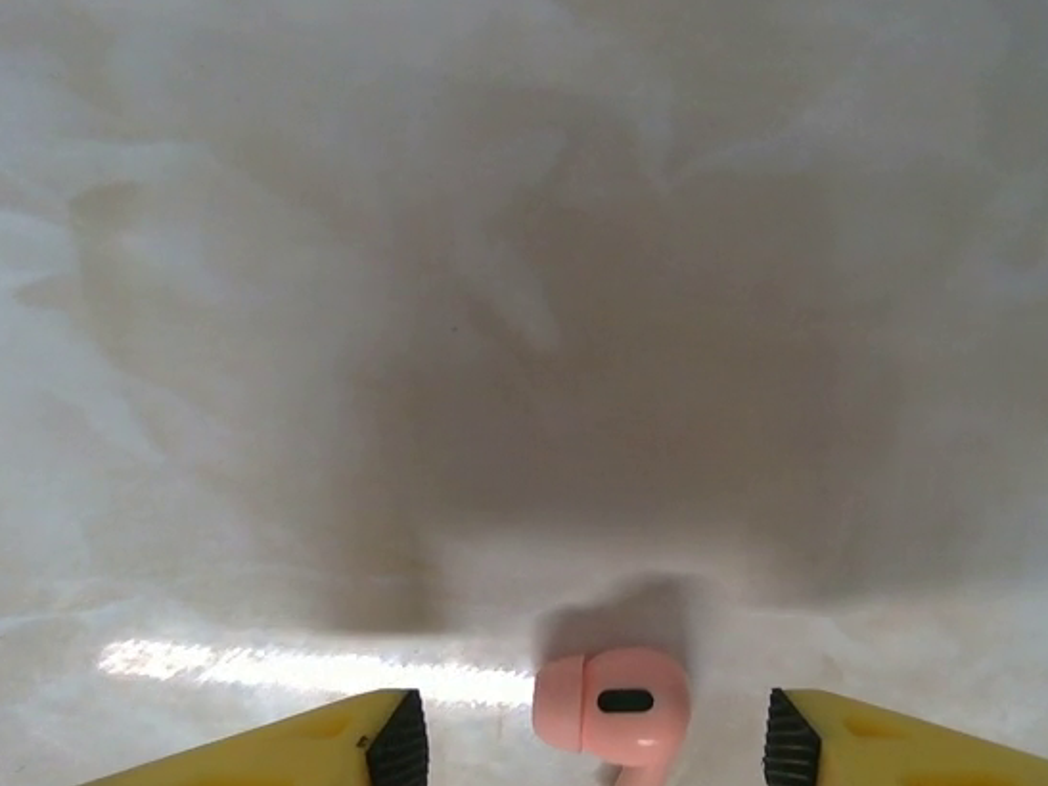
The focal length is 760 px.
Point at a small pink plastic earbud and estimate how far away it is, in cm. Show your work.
Position in the image: (617, 706)
Edge pixels: (548, 745), (681, 745)
Size in the image = 681 - 548 = 133 px
Real size ≈ 1.8 cm
Depth = focal length × real size / size in the image = 760 × 1.8 / 133 = 10.3 cm
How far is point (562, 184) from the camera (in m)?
0.089
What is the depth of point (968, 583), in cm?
10.8
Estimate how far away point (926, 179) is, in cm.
9.1
